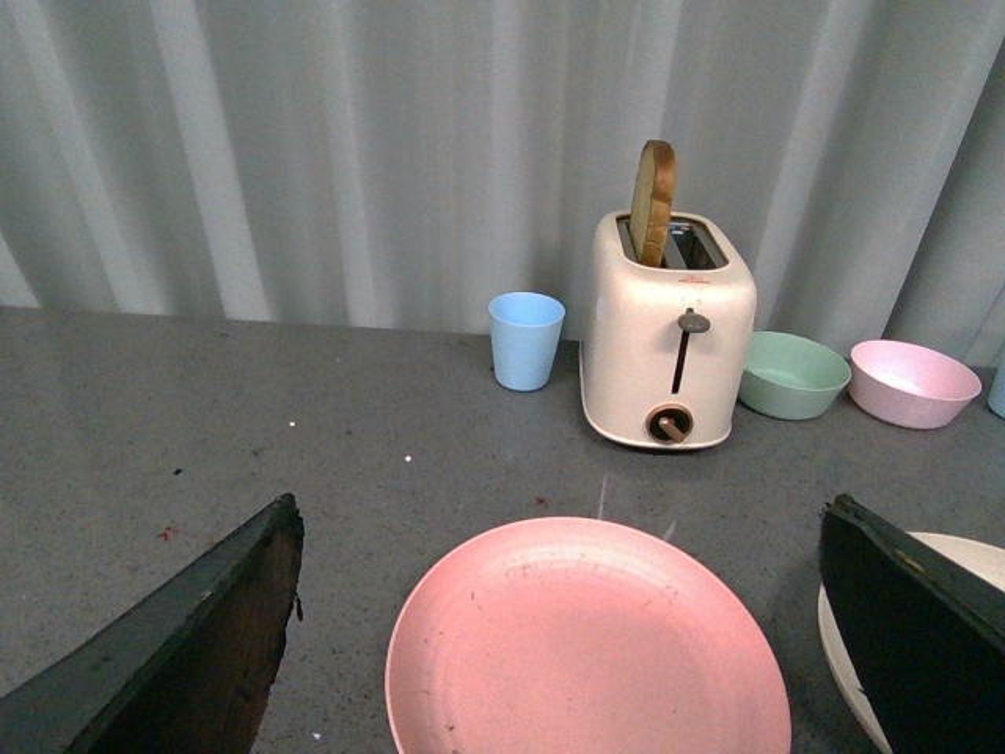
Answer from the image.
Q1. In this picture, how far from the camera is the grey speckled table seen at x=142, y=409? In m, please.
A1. Close to 0.609 meters.

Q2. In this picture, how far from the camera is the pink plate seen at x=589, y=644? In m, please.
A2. Close to 0.400 meters.

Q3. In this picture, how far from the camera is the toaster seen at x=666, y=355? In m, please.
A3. Close to 0.512 meters.

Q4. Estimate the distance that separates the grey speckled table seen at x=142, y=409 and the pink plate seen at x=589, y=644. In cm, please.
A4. Around 48.0 centimeters.

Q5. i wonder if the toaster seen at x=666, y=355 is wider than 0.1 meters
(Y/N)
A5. Y

